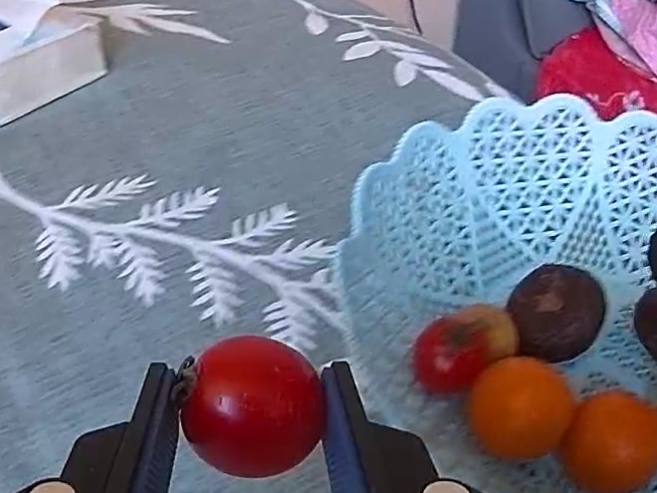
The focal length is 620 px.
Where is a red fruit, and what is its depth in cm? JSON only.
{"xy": [257, 404], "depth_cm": 10.7}
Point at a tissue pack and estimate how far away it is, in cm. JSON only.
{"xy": [3, 45], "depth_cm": 34.3}
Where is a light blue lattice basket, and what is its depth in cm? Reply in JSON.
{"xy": [523, 189], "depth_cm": 26.6}
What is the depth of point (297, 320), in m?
0.249
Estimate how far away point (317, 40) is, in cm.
43.5
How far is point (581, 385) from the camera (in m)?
0.210
